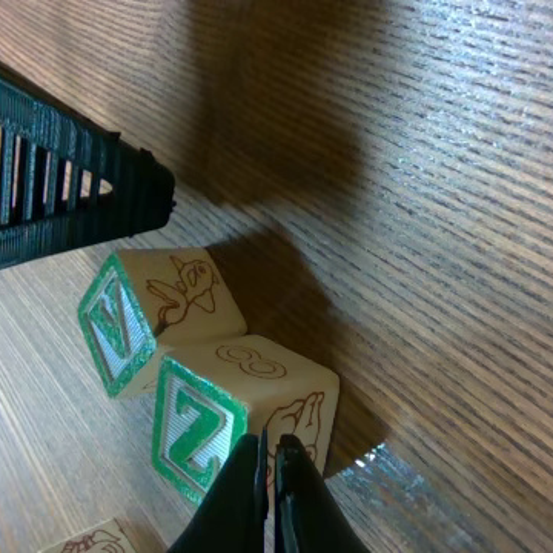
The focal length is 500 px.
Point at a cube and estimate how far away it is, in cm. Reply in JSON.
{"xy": [157, 304], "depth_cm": 12.3}
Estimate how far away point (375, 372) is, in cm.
11.1
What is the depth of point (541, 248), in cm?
8.7
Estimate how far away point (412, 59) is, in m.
0.10
